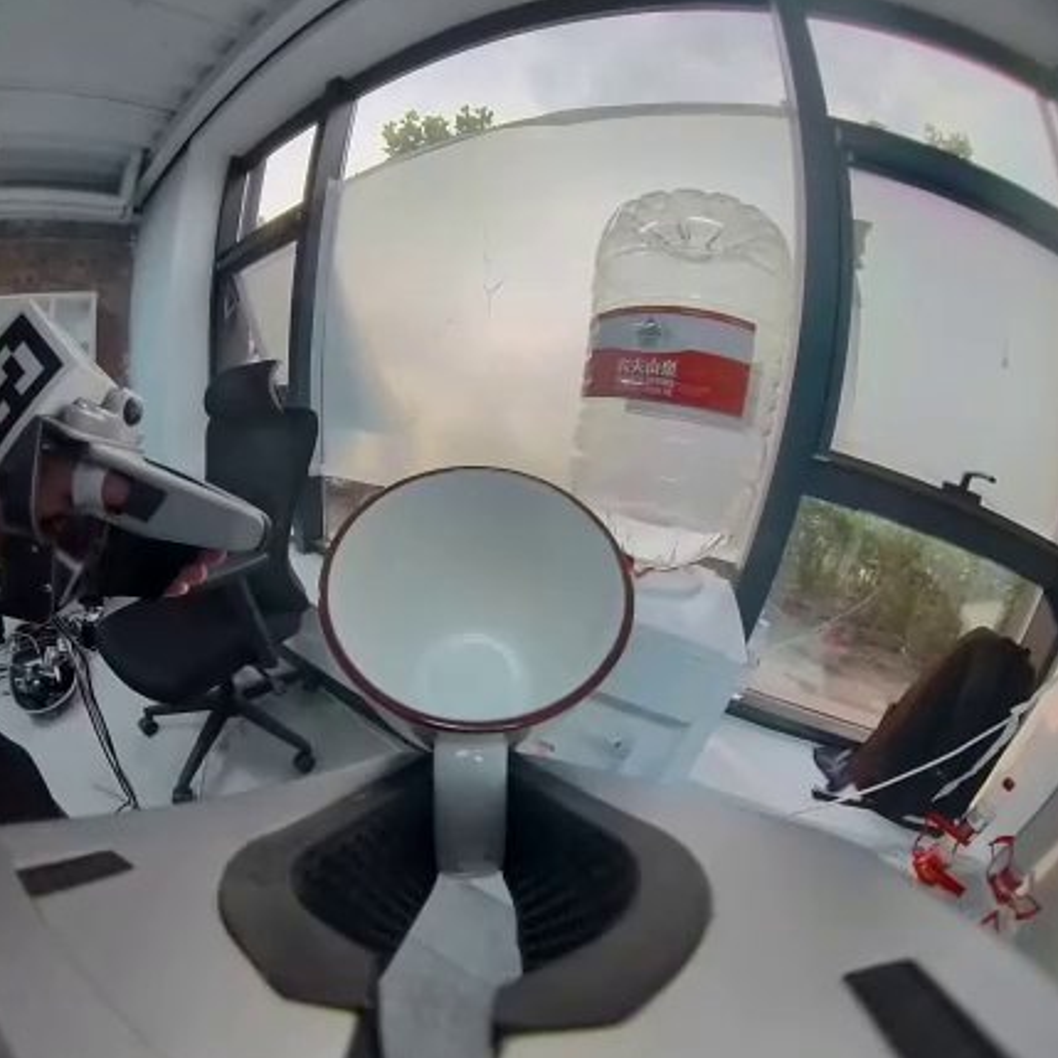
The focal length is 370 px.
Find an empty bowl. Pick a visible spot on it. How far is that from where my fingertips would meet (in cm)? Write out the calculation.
Where the fingertips would meet: at (455, 741), depth ≈ 10.7 cm
Empty bowl: at (472, 598), depth ≈ 11.0 cm
Forward = object depth − fingertip depth = 11.0 − 10.7 = 0.3 cm
Right of the fingertips ≈ 0.5 cm
Down from the fingertips ≈ -4.4 cm
Straight-line distance = √(forward² + right² + down²) = √(0.3² + 0.5² + (-4.4)²) = 4.4 cm
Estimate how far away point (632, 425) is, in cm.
37.5
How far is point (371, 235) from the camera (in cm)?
110.6
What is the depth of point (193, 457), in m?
1.86
